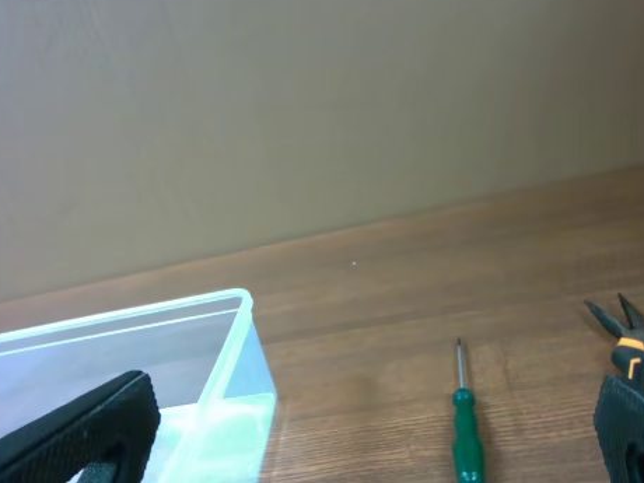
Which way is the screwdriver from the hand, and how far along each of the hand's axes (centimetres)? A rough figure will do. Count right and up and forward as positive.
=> (5, -16, 12)
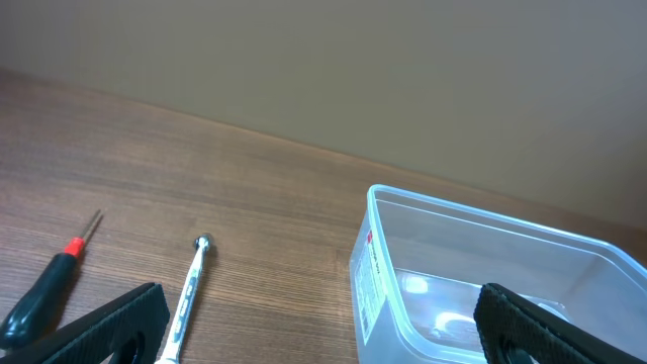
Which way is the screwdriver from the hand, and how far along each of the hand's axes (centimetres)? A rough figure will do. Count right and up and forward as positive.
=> (-19, -10, 8)
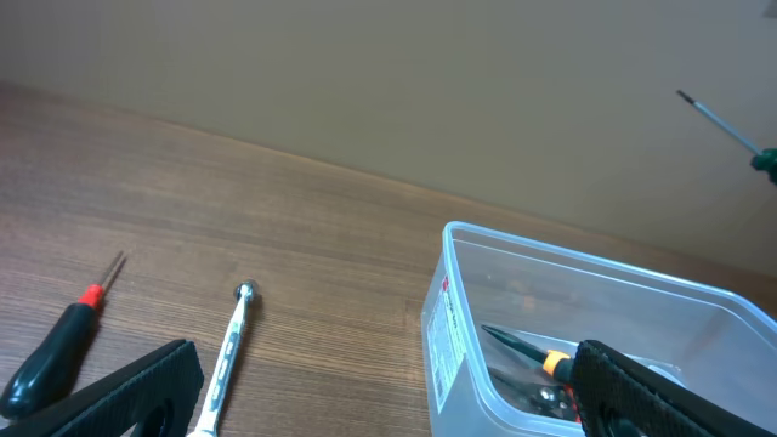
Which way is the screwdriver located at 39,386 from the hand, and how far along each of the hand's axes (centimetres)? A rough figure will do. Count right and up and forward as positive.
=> (-19, -10, 8)
